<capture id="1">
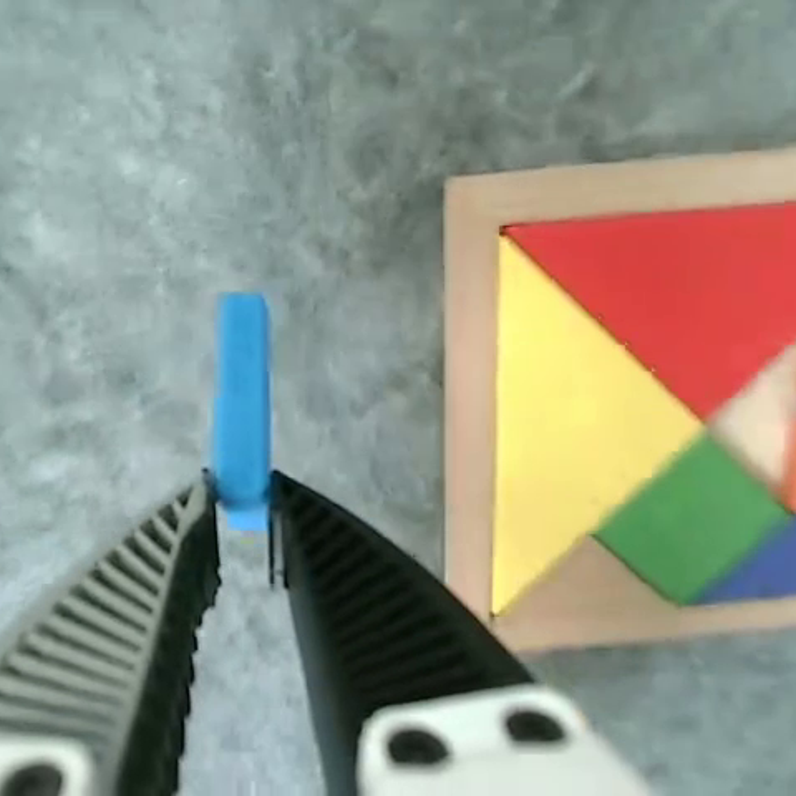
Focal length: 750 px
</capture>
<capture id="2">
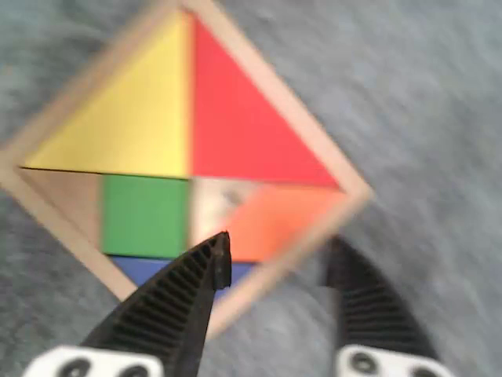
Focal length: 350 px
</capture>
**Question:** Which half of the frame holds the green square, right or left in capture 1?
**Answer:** right

